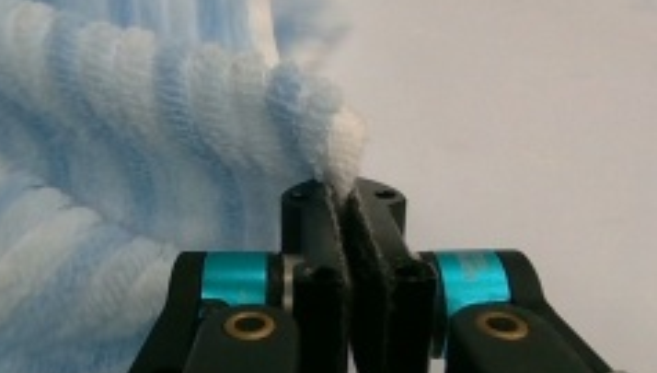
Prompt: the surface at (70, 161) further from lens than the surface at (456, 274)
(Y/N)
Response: Y

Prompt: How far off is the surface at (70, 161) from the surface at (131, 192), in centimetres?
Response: 1.4 cm

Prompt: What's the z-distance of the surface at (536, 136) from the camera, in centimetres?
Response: 15.5 cm

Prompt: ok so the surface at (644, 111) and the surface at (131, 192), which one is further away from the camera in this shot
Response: the surface at (644, 111)

